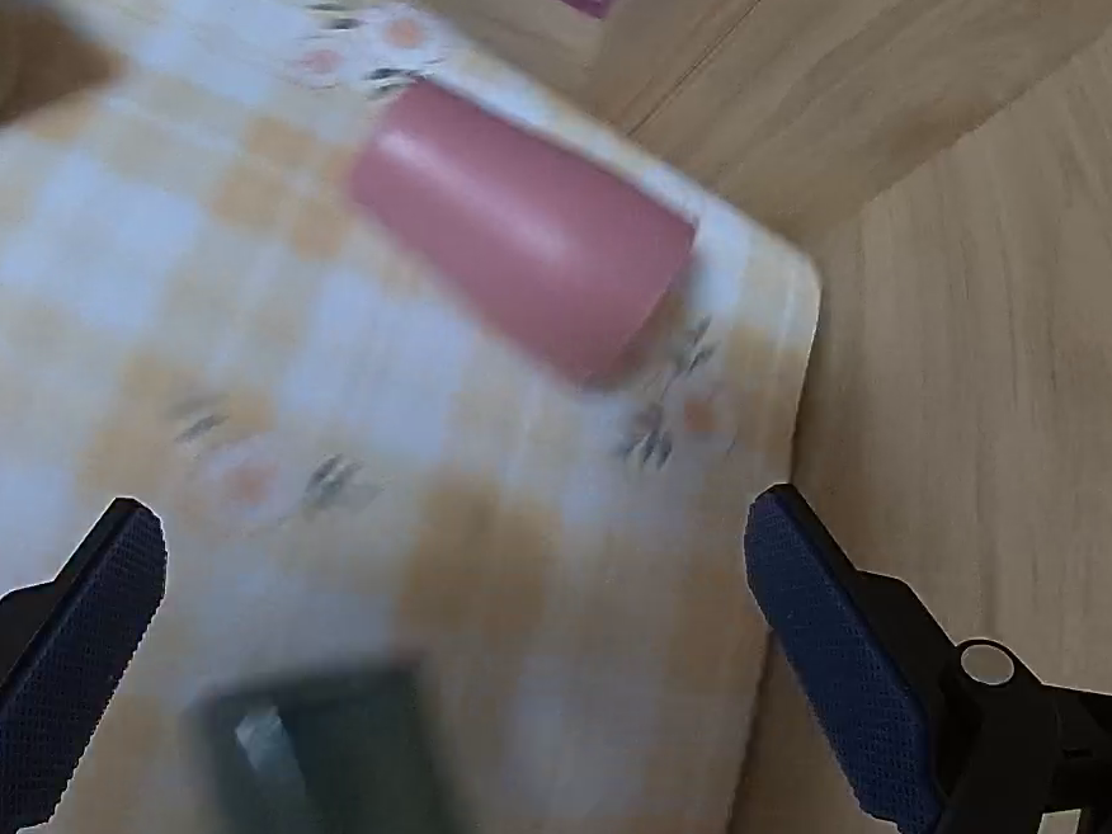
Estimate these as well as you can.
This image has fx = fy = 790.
How long is the matte pink plastic cup in actual size?
4.1 inches
width of the matte pink plastic cup?
2.3 inches
